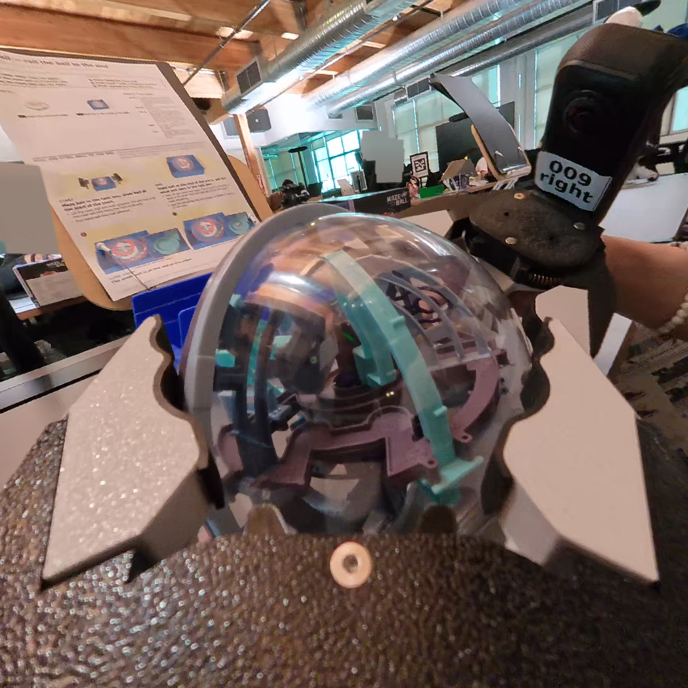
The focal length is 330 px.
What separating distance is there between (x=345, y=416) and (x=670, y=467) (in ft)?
0.265

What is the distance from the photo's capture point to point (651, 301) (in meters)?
0.237

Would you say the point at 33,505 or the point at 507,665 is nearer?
the point at 507,665

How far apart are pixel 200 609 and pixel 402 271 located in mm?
111

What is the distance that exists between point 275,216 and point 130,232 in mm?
508

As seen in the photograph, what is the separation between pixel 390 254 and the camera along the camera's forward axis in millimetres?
130

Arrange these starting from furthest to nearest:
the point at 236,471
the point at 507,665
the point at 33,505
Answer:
the point at 236,471 → the point at 33,505 → the point at 507,665

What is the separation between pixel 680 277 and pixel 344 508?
0.929 ft

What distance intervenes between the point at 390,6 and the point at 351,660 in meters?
4.828

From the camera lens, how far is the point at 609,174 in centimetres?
16.2

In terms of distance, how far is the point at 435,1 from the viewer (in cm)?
460.8

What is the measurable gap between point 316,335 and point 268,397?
0.086 ft

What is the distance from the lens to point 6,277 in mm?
1700

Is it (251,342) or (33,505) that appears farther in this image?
(251,342)

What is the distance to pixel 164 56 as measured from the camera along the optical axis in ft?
15.246

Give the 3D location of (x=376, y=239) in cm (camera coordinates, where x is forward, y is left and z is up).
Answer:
(13.4, -1.4, 4.3)

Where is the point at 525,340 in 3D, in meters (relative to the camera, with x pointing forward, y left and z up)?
(0.133, -0.074, 0.002)

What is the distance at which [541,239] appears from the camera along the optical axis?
0.186 m

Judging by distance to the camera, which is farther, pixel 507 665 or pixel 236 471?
pixel 236 471

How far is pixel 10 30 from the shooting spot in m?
3.700

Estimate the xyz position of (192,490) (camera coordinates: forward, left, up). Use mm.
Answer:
(67, 29, -28)

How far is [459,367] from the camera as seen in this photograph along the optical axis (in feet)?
0.391

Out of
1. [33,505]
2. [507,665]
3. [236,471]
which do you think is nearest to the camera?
[507,665]
